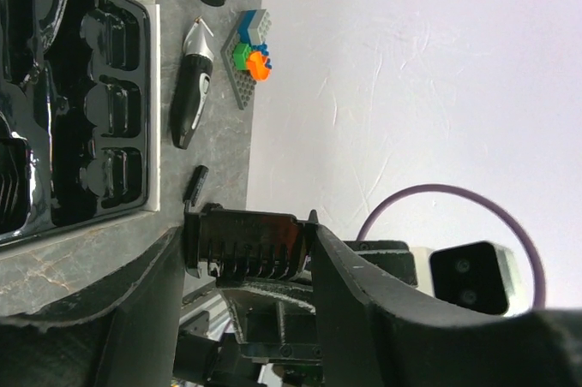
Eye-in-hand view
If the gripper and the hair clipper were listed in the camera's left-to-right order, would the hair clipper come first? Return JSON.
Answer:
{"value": "yes"}
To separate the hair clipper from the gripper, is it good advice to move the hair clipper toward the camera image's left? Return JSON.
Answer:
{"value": "yes"}
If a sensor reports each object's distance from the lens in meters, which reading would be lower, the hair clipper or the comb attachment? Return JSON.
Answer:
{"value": "the comb attachment"}
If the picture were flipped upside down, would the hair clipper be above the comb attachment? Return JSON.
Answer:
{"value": "no"}
